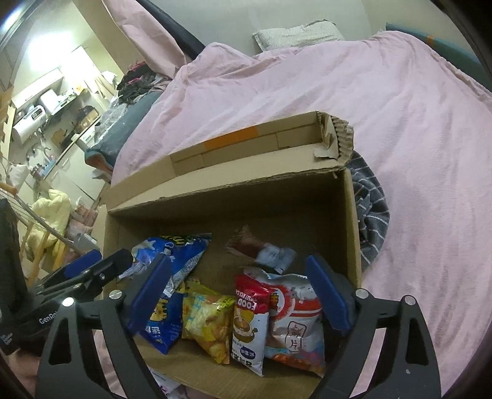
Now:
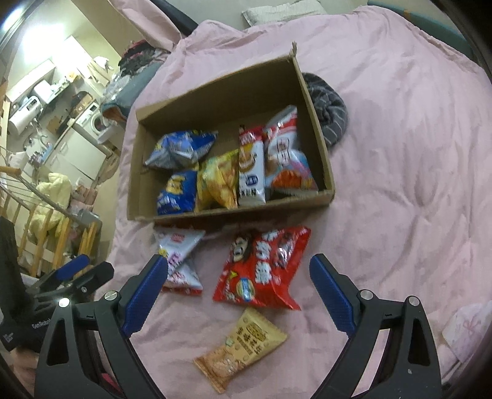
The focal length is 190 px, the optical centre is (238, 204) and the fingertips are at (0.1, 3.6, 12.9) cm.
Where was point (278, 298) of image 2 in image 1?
out of view
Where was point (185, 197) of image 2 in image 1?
[170, 320]
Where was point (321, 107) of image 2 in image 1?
[360, 218]
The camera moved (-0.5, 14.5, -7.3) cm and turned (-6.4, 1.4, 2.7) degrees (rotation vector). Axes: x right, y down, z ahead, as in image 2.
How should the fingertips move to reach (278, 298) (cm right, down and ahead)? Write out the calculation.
Same point in image 1: out of view, so can't triangulate
Depth ≈ 16.3 cm
Right of the camera ≈ 3.9 cm
Down from the camera ≈ 9.0 cm
Offset = (right, down, depth) - fingertips = (3.9, 9.0, 16.3) - (0.1, 3.6, 12.9) = (3.8, 5.4, 3.4) cm
Would closing now pinch that exact spot? no
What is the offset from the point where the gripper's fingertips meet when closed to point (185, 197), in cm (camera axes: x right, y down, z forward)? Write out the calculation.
Same point in image 1: (170, 320)
Lens distortion: too large to triangulate
Depth ≈ 29.0 cm
Right of the camera ≈ -8.3 cm
Down from the camera ≈ -1.1 cm
Offset = (right, down, depth) - fingertips = (-8.3, -1.1, 29.0) - (0.1, 3.6, 12.9) = (-8.4, -4.7, 16.1) cm
Would closing now pinch that exact spot? no
